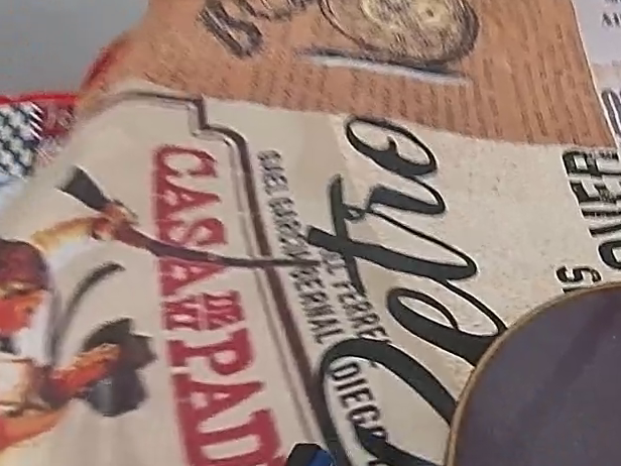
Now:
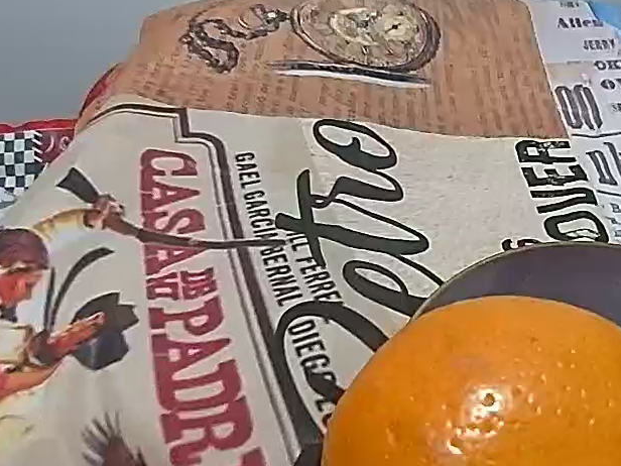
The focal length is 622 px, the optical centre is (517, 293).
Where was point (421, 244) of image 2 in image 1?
[469, 269]
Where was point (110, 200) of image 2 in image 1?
[119, 206]
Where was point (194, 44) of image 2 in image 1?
[211, 24]
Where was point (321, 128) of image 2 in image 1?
[353, 127]
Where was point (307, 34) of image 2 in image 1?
[337, 18]
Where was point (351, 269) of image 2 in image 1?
[395, 299]
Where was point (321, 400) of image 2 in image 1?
[373, 462]
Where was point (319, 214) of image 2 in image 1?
[354, 229]
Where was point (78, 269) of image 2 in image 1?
[84, 290]
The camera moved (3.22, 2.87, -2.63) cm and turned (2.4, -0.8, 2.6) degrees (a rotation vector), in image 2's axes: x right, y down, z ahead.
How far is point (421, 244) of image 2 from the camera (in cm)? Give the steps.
In image 1: (469, 269)
Lens distortion: small
Corrected for the turn = (469, 269) rotated by (-2.4, 0.8, -2.6) degrees = (477, 297)
Shift in x = 477 − 421 = 56 px
Pixels from centre = 477 − 517 = -40 px
Depth = (focal length × move right − pixels from centre × move ahead) ÷ shift = (622 × 3.22 − (-40) × (-2.63)) ÷ 56 = (2002.84 − 105.2) ÷ 56 = 1897.64 ÷ 56 = 33.9 cm
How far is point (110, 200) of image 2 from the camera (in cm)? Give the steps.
In image 1: (119, 206)
Lens distortion: too large to triangulate
Depth by eye ≈ 28.8 cm
